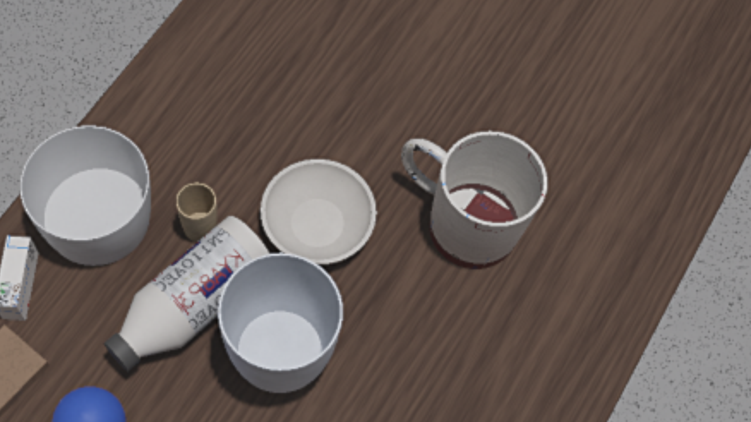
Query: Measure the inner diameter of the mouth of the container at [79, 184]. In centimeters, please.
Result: Around 10 cm
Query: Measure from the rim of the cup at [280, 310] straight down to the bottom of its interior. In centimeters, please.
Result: Around 10 cm
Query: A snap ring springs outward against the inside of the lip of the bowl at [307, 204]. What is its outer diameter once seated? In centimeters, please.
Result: Around 9 cm
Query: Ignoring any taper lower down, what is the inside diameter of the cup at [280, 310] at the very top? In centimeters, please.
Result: Around 9 cm
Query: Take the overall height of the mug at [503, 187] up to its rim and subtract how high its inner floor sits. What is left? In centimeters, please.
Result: Around 9 cm
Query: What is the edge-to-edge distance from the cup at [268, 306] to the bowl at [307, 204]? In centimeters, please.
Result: Around 3 cm
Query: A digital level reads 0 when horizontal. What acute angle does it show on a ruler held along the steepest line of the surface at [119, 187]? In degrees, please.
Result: Around 0°
